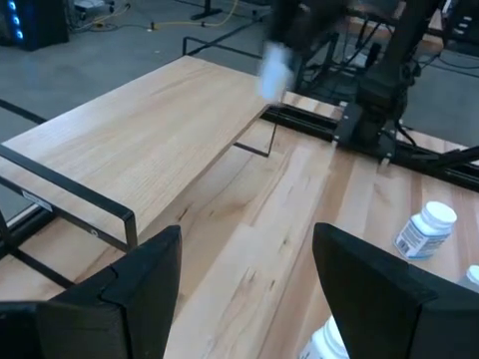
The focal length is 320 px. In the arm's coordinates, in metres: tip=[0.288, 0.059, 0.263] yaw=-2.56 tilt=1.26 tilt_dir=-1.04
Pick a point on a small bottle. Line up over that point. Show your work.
Small bottle: at (477, 280)
Spot straight below the gripper: below the picture
Offset right in the picture ≈ 0.332 m
Offset up in the picture ≈ 0.157 m
Picture right, in the arm's axes = (cos(yaw), sin(yaw)) = (cos(-2.56), sin(-2.56)) = (-0.836, -0.549)
Picture up, in the arm's axes = (-sin(yaw), cos(yaw)) = (0.549, -0.836)
Move = offset right · picture right + offset up · picture up = 0.332 · (-0.836, -0.549) + 0.157 · (0.549, -0.836) = (-0.191, -0.314) m
New position = tip + move = (0.288, 0.059) + (-0.191, -0.314) = (0.097, -0.255) m
Length of the move = √((-0.191)² + (-0.314)²) = 0.368 m
Lined up to begin with (within 0.02 m)? 0.368 ≥ 0.02, so no
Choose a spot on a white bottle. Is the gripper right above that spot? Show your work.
White bottle: at (426, 230)
Spot straight below the gripper: below the picture
Offset right in the picture ≈ 0.305 m
Offset up in the picture ≈ 0.231 m
Picture right, in the arm's axes = (cos(yaw), sin(yaw)) = (cos(-2.56), sin(-2.56)) = (-0.836, -0.549)
Picture up, in the arm's axes = (-sin(yaw), cos(yaw)) = (0.549, -0.836)
Move = offset right · picture right + offset up · picture up = 0.305 · (-0.836, -0.549) + 0.231 · (0.549, -0.836) = (-0.128, -0.361) m
New position = tip + move = (0.288, 0.059) + (-0.128, -0.361) = (0.160, -0.302) m
Length of the move = √((-0.128)² + (-0.361)²) = 0.383 m
Lined up (within 0.02 m)? 0.383 ≥ 0.02, so no
